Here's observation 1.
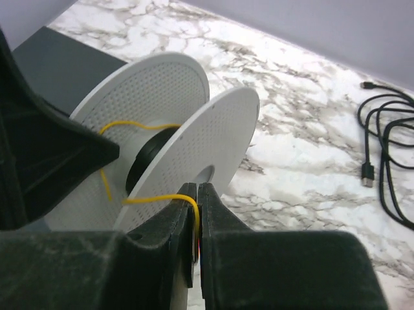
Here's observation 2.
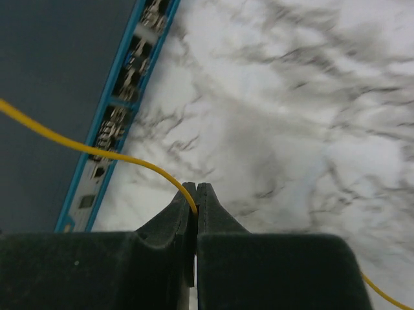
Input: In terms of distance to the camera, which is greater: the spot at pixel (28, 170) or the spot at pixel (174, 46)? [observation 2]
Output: spot at pixel (28, 170)
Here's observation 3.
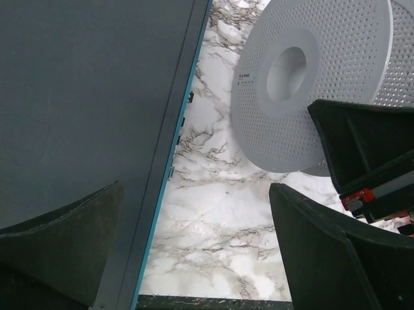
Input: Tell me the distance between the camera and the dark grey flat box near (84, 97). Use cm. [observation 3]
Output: 25.0
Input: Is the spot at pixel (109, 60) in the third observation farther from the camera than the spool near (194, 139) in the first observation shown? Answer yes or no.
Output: Yes.
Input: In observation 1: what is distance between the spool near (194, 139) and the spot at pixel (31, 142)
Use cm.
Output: 8.6
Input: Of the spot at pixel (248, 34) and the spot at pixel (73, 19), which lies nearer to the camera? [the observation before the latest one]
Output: spot at pixel (248, 34)
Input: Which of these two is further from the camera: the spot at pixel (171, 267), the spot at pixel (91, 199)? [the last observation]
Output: spot at pixel (171, 267)
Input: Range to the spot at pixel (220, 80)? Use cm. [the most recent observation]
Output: 34.5
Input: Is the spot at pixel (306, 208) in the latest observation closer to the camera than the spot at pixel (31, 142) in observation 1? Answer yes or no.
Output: Yes.
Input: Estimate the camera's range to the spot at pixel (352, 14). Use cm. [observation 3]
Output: 19.3
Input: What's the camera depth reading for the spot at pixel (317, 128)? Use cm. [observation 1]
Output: 48.3
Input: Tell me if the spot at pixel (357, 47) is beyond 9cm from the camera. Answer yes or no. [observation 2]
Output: Yes.
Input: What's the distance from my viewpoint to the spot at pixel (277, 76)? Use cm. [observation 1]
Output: 53.3
